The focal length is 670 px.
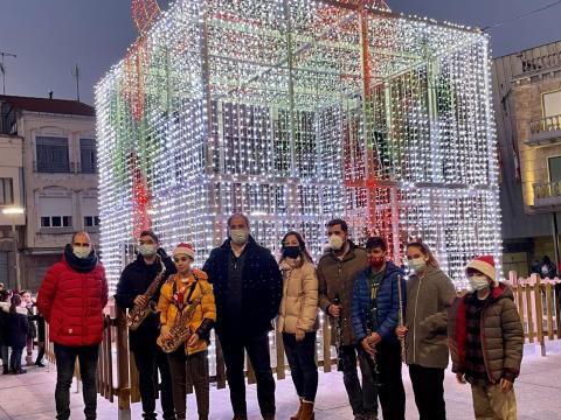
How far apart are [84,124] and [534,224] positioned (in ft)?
74.6

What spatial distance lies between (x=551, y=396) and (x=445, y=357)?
2423 millimetres

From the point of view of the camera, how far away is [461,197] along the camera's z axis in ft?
39.2

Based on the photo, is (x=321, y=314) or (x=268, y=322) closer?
(x=268, y=322)

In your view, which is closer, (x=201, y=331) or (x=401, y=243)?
(x=201, y=331)

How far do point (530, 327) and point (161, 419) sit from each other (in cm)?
542

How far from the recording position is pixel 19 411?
7.64 m

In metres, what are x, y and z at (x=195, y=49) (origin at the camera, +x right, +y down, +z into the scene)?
(-1.19, -2.25, 9.44)

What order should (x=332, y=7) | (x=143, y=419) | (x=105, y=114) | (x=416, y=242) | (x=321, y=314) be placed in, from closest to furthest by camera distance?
(x=416, y=242) < (x=143, y=419) < (x=321, y=314) < (x=332, y=7) < (x=105, y=114)

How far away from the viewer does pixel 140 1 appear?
10015 millimetres

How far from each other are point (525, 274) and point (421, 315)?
31.3 meters

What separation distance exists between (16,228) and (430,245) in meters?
24.6

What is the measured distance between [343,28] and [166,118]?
332 centimetres

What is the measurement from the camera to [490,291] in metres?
4.77

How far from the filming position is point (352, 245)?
19.9 ft

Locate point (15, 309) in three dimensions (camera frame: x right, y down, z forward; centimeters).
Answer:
(-426, 161, 1090)

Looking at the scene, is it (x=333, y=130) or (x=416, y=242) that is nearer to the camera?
(x=416, y=242)

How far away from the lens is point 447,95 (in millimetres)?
11837

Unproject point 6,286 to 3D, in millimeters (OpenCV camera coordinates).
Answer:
(-12521, 3499, 30972)

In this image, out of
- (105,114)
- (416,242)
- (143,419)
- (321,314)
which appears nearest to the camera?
(416,242)

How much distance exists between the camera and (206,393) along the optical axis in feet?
19.2

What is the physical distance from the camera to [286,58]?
11196 millimetres

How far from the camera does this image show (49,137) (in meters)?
32.3
